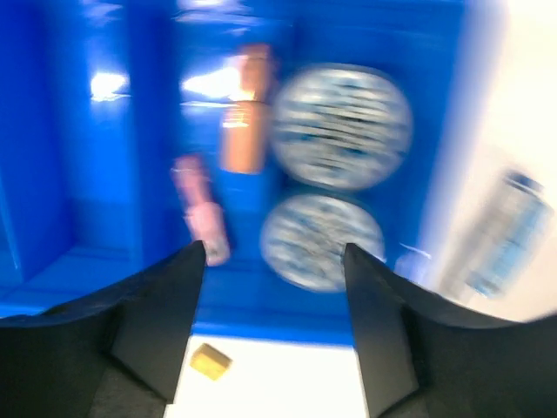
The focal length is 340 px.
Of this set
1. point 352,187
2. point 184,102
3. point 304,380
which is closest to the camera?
point 352,187

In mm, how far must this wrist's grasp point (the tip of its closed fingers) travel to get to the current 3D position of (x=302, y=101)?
74

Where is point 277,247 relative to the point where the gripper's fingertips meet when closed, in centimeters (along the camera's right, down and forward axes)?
(0.1, 0.4, 4.6)

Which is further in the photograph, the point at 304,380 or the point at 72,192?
the point at 304,380

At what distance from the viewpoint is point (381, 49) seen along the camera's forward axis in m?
0.219

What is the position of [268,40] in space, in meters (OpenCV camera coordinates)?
(-0.011, -0.107, 0.219)

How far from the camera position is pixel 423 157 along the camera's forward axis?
18.3 centimetres

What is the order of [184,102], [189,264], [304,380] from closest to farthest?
[189,264] < [184,102] < [304,380]

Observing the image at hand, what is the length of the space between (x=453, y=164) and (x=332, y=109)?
131mm

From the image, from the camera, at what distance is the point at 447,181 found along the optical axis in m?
0.255

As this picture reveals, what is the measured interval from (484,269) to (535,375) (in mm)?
278

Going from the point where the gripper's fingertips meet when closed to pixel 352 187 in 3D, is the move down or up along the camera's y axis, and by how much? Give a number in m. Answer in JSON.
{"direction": "up", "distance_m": 0.029}

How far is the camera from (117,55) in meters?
0.227

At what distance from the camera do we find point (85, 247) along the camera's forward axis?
275mm

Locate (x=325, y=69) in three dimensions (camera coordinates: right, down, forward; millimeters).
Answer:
(19, -66, 163)

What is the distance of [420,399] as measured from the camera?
6.9 cm

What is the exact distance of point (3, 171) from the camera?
21.1 centimetres

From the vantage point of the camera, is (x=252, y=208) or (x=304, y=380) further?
(x=304, y=380)

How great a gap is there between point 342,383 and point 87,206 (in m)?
0.280

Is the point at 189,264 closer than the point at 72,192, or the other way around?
the point at 189,264

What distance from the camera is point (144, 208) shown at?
0.227 m

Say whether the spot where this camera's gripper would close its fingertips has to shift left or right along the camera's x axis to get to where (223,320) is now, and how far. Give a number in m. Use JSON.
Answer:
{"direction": "left", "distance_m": 0.033}

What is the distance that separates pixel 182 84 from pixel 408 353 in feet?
0.720

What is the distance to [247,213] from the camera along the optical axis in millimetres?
263

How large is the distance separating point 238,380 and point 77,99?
0.925ft

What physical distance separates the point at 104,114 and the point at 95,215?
8.1cm

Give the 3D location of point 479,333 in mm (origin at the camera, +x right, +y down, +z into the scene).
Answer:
(26, 17, 45)
